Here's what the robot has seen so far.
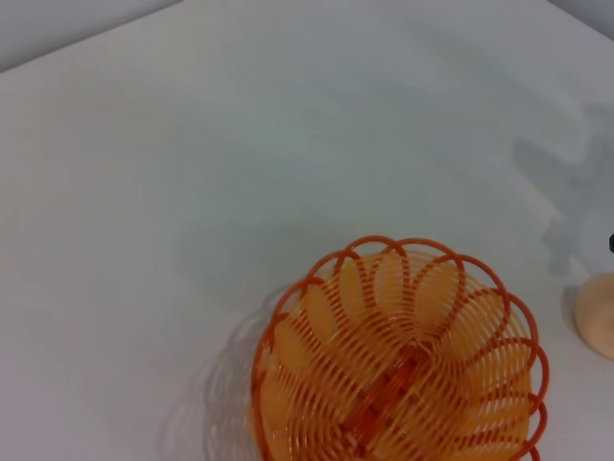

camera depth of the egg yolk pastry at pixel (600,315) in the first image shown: 39 cm
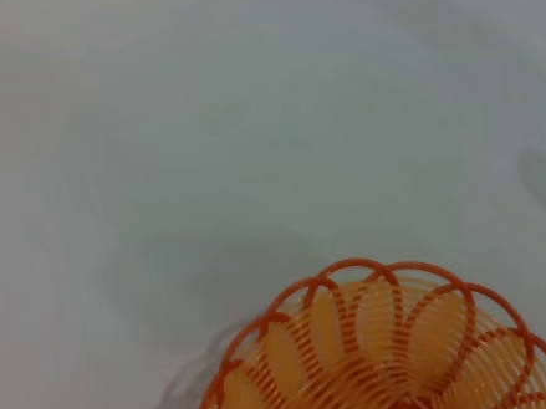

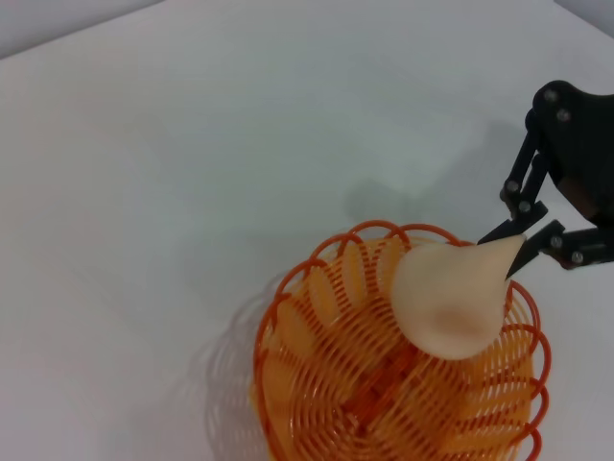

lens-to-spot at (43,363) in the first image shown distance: 27 cm
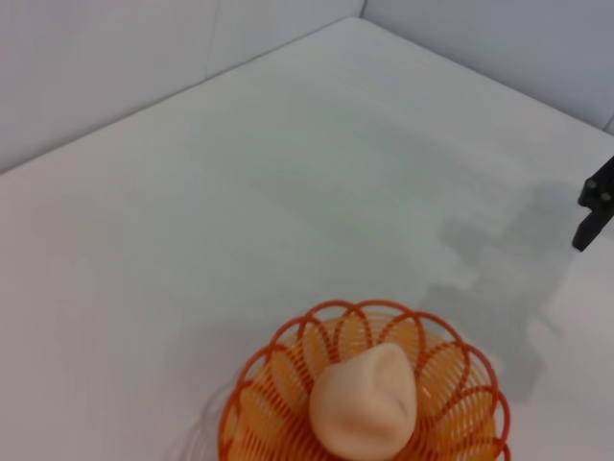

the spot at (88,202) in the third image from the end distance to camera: 35 cm
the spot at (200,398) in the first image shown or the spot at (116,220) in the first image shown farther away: the spot at (116,220) in the first image shown
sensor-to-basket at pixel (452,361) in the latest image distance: 34 cm
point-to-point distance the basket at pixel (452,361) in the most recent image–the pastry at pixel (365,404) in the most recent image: 8 cm
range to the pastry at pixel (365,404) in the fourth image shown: 29 cm
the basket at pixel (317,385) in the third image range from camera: 28 cm
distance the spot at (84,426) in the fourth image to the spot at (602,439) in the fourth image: 32 cm
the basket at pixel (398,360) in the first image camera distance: 31 cm
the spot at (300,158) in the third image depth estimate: 41 cm
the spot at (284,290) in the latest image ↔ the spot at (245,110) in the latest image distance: 24 cm
